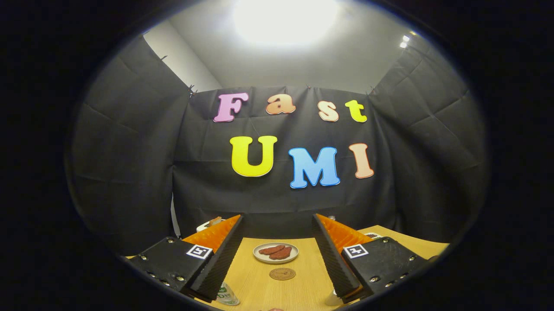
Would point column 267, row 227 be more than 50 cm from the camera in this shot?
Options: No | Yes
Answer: Yes
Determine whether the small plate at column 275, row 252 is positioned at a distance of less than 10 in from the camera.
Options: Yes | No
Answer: No
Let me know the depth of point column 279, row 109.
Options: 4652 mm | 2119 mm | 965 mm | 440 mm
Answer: 965 mm
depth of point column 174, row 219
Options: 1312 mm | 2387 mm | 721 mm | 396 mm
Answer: 721 mm
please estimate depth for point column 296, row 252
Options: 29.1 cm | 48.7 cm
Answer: 48.7 cm
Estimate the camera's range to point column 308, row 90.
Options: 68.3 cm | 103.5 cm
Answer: 103.5 cm
